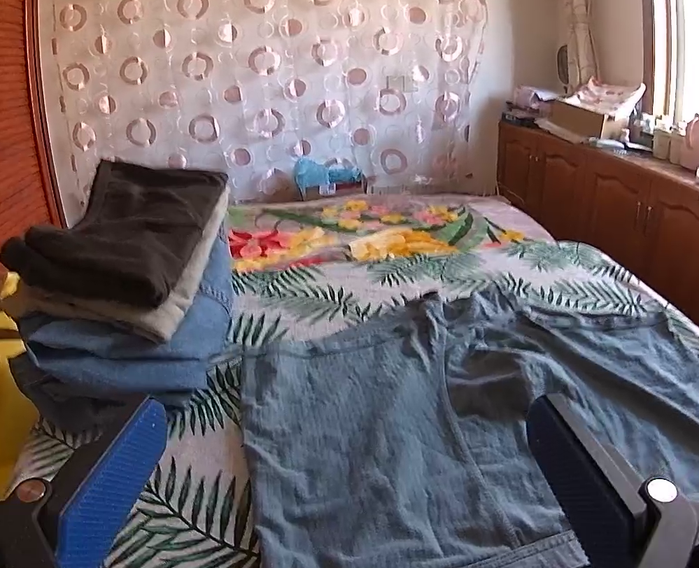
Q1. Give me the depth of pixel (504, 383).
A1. about 312 mm

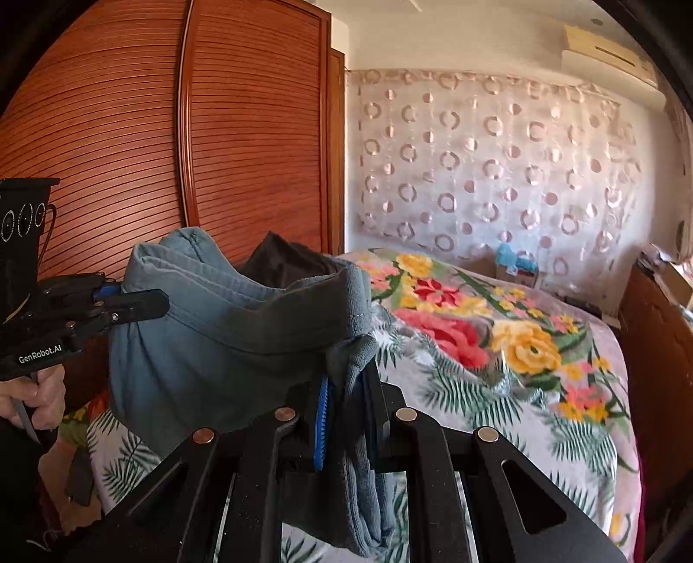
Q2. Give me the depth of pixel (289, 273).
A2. about 363 mm

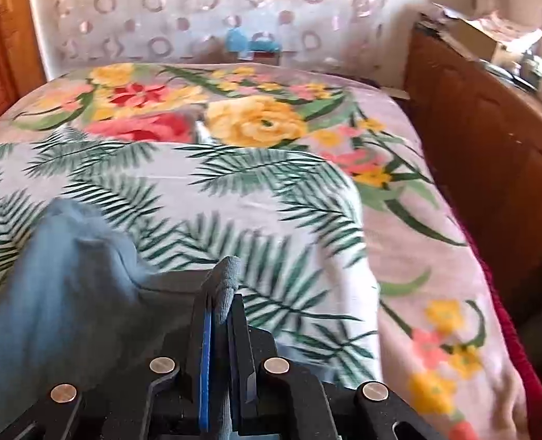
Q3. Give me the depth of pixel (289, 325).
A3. about 180 mm

